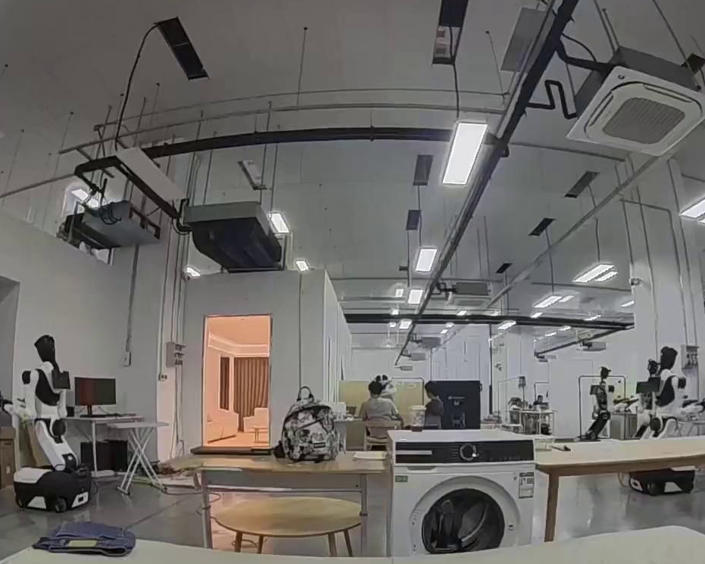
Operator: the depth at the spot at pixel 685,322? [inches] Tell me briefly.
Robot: Looking through the camera, the spot at pixel 685,322 is about 221.4 inches away.
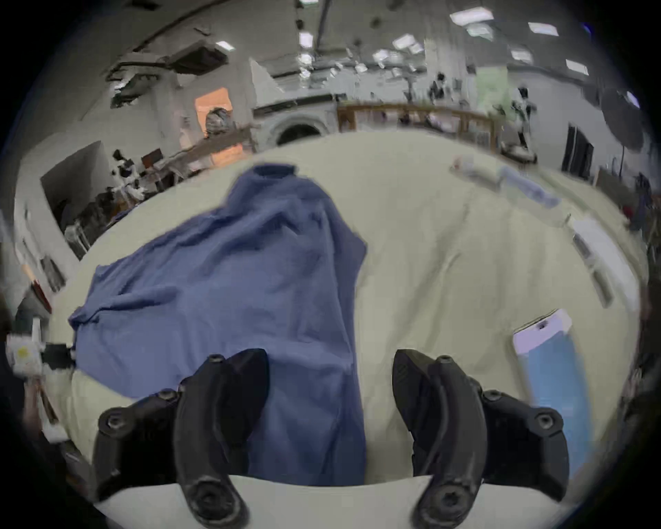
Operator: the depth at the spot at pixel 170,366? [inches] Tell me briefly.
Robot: Looking through the camera, the spot at pixel 170,366 is about 4.9 inches away.
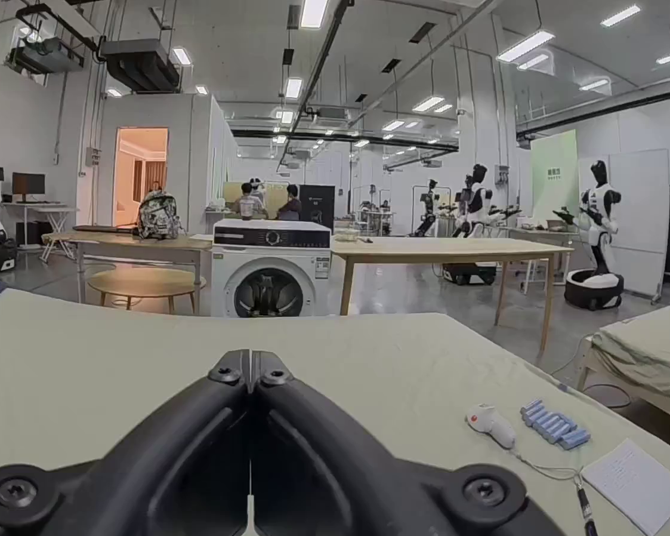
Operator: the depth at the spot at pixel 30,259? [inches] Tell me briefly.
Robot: Looking through the camera, the spot at pixel 30,259 is about 134.4 inches away.
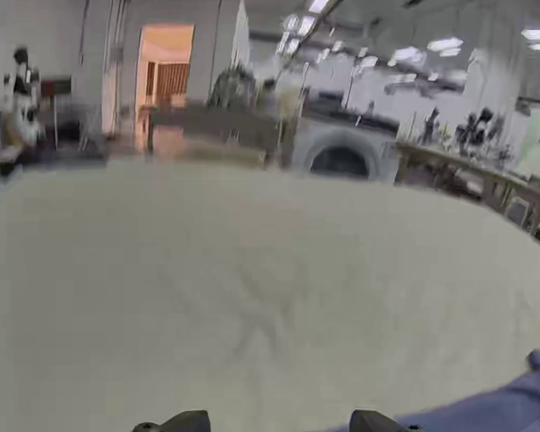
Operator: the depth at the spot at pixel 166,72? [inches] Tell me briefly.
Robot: Looking through the camera, the spot at pixel 166,72 is about 230.1 inches away.
